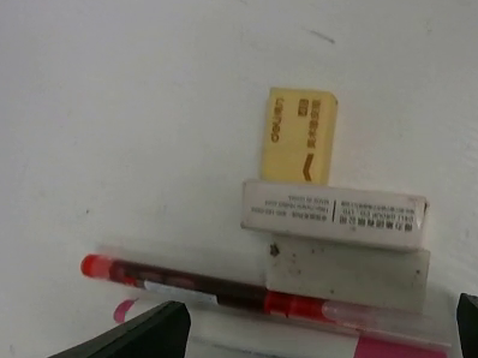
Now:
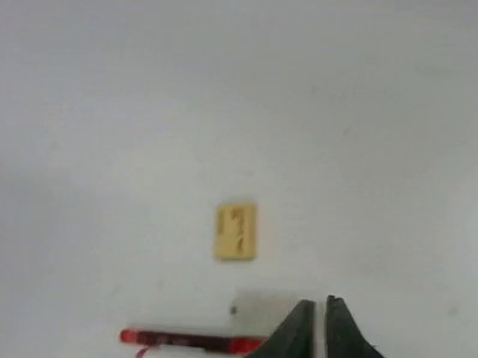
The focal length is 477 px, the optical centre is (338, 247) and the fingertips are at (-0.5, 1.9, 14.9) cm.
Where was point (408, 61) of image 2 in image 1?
out of view
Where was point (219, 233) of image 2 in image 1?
[271, 139]
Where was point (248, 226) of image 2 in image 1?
[323, 134]
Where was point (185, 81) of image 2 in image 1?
out of view
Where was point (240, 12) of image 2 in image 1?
out of view
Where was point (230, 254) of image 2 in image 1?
[288, 178]
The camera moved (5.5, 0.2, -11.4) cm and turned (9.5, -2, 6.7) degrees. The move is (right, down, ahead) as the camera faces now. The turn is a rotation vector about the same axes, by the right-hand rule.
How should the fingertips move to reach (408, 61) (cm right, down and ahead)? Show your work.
Match in image 1: out of view, so can't triangulate
Estimated depth: about 27.4 cm
Right of the camera = (x - centre x) * depth / focal length = (408 - 338) * 27.4 / 477 = 4.0 cm
Down from the camera = (y - centre y) * depth / focal length = (61 - 247) * 27.4 / 477 = -10.7 cm
Offset = (right, down, depth) - fingertips = (4.0, -10.7, 27.4) - (-0.5, 1.9, 14.9) = (4.5, -12.6, 12.5) cm
If I closed now, would that point be between the fingertips? no
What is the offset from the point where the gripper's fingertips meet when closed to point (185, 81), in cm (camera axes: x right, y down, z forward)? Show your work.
Match in image 1: out of view, so can't triangulate
Estimated depth: about 31.0 cm
Right of the camera = (x - centre x) * depth / focal length = (185 - 338) * 31.0 / 477 = -9.9 cm
Down from the camera = (y - centre y) * depth / focal length = (81 - 247) * 31.0 / 477 = -10.8 cm
Offset = (right, down, depth) - fingertips = (-9.9, -10.8, 31.0) - (-0.5, 1.9, 14.9) = (-9.4, -12.7, 16.1) cm
If I closed now, would that point be between the fingertips? no
